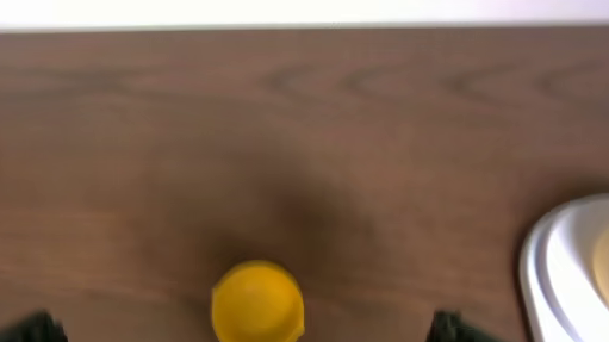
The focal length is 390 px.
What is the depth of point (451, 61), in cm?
42.2
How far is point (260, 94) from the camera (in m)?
0.414
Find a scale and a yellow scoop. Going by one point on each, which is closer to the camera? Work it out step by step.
Scale: at (577, 329), depth ≈ 24.8 cm
Yellow scoop: at (258, 305), depth ≈ 28.2 cm
Comparison: 24.8 < 28.2
Closer: scale
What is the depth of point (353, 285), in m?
0.305
